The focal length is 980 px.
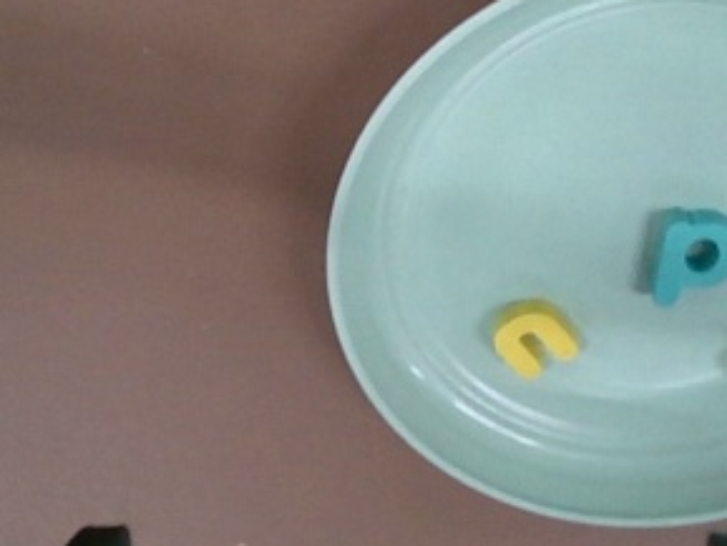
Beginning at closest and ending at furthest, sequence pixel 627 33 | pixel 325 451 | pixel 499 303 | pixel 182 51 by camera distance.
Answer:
pixel 627 33 < pixel 182 51 < pixel 499 303 < pixel 325 451

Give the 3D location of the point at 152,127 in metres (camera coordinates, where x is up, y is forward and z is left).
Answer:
(0.044, 0.298, 0.062)

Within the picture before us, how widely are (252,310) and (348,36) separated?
102mm

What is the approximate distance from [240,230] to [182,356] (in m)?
0.057

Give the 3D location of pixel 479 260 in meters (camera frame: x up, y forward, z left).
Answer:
(0.004, 0.303, -0.036)

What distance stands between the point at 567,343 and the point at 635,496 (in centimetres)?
6.7

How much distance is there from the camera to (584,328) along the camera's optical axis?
314 millimetres

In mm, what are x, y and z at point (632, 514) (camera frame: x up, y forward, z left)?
(-83, 330, -92)

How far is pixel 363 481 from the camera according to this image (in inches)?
14.54

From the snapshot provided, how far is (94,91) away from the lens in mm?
294

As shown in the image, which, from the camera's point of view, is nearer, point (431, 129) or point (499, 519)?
point (431, 129)

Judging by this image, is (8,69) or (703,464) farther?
(703,464)

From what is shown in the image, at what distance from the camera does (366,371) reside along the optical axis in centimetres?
30.3

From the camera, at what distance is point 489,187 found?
28.7 centimetres

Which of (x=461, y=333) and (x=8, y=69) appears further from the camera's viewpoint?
(x=461, y=333)

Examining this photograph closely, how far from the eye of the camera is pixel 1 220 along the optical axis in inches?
12.71

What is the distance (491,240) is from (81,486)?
0.190m

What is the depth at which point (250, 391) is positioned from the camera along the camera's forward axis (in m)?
0.351

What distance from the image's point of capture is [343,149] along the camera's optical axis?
0.294 m

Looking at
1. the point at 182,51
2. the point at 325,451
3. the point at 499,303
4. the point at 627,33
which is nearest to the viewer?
the point at 627,33

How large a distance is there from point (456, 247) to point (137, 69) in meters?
0.108

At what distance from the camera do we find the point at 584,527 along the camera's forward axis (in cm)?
37.1

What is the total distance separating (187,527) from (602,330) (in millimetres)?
182
